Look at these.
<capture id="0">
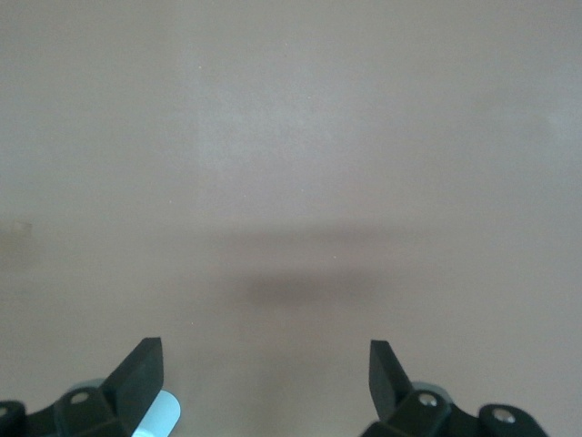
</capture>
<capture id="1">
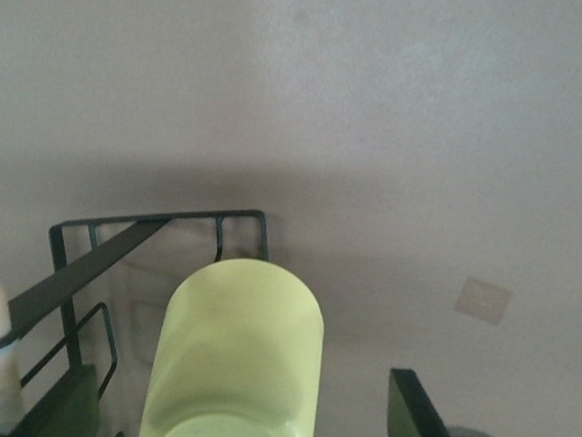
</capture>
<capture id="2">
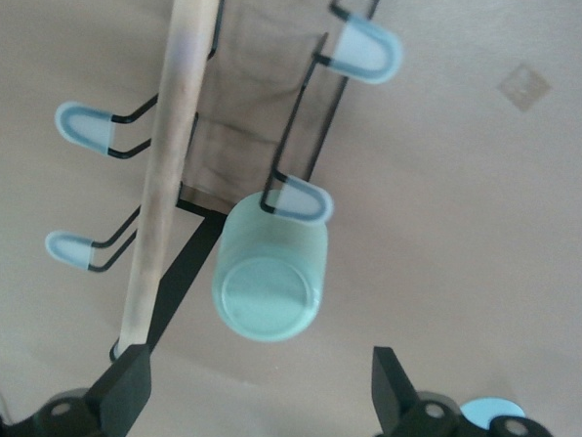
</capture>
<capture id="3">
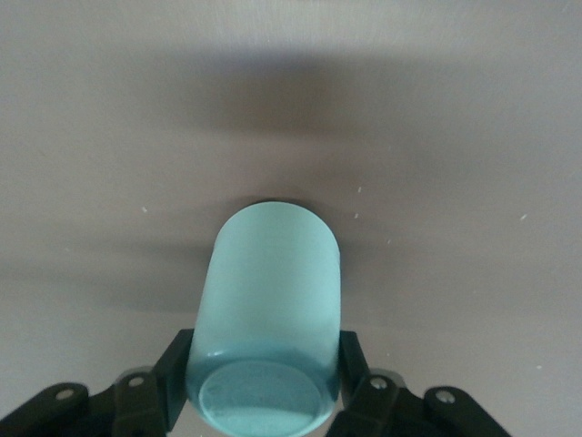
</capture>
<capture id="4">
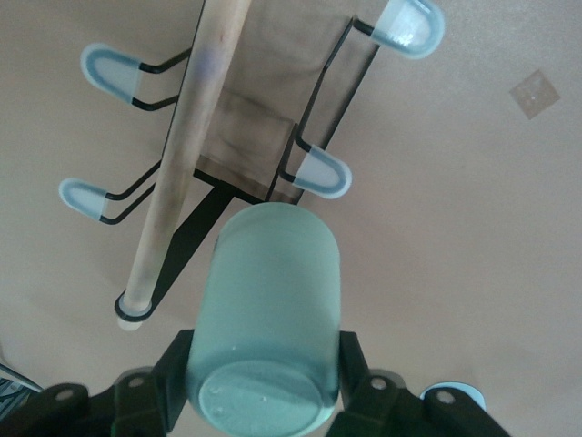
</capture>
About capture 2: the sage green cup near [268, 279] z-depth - 0.19 m
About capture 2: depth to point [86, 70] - 0.31 m
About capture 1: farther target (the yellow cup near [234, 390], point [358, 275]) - Point [358, 275]
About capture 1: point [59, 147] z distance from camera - 0.30 m
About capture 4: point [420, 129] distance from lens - 0.29 m
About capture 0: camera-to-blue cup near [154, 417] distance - 0.54 m
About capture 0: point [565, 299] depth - 0.58 m
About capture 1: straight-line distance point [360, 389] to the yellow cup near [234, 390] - 0.18 m
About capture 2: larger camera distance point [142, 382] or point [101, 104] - Point [101, 104]
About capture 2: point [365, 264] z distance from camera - 0.36 m
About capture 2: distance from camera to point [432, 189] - 0.31 m
